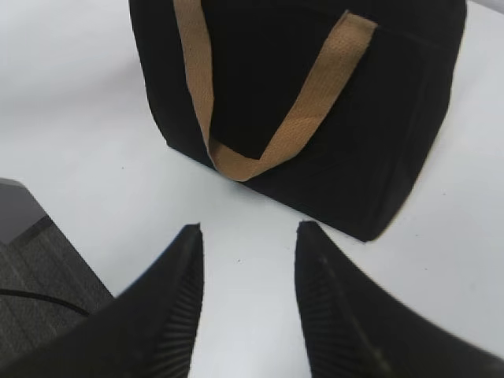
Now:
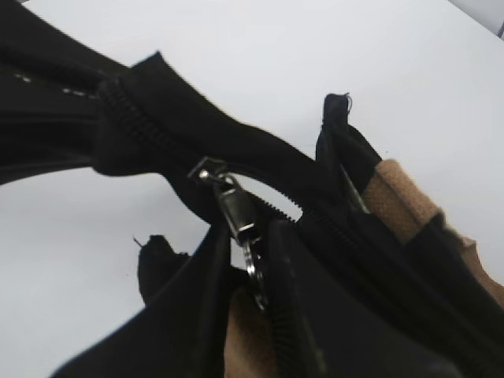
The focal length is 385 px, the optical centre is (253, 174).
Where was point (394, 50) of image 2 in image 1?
out of view
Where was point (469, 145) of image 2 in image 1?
out of view
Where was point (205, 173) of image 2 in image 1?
out of view
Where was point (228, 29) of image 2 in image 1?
out of view
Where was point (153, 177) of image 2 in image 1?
[121, 56]
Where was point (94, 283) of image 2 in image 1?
[97, 122]
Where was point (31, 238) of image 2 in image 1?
[40, 111]
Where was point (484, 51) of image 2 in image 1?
out of view
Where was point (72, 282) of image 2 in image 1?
[80, 126]
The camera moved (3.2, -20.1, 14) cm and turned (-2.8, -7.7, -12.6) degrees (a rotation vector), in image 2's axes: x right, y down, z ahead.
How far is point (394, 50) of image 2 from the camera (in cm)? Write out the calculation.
In image 1: out of view, so can't triangulate
Depth by eye ≈ 39.5 cm
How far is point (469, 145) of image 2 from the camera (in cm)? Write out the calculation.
In image 1: out of view, so can't triangulate
Depth by eye ≈ 33.6 cm
